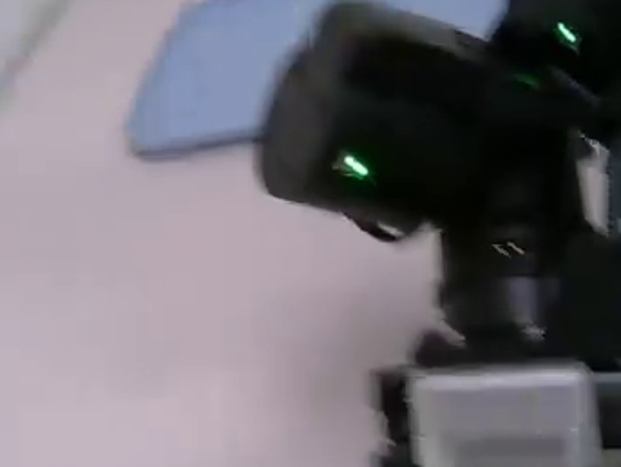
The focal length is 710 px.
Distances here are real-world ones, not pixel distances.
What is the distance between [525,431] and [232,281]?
0.849 ft

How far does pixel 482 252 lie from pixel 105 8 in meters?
0.697

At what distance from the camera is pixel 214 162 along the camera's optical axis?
507mm

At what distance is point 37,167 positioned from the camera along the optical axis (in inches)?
21.92

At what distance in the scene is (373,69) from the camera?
0.700 feet

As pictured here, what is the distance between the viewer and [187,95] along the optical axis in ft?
1.930

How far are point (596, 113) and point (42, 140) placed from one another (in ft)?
1.572

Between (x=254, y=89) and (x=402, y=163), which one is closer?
(x=402, y=163)

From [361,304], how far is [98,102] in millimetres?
361

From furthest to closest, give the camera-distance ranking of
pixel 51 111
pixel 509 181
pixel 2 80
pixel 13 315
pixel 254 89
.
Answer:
1. pixel 2 80
2. pixel 51 111
3. pixel 254 89
4. pixel 13 315
5. pixel 509 181

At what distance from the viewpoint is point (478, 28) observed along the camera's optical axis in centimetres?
52.8

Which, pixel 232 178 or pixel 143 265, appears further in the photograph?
pixel 232 178

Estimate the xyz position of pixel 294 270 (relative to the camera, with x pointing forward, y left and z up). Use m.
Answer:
(0.403, 0.010, -0.021)

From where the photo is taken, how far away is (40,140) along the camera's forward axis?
1.942ft

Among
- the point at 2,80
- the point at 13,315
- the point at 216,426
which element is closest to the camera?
the point at 216,426

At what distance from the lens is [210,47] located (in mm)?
647

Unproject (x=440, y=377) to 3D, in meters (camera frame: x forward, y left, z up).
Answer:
(0.170, -0.031, -0.034)

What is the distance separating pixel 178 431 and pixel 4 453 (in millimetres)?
93

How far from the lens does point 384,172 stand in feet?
0.727

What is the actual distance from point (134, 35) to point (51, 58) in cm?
9.2

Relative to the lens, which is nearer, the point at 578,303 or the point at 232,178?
the point at 578,303

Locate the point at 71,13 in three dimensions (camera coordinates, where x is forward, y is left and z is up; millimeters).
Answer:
(816, 277, 254)

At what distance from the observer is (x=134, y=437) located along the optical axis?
1.086ft
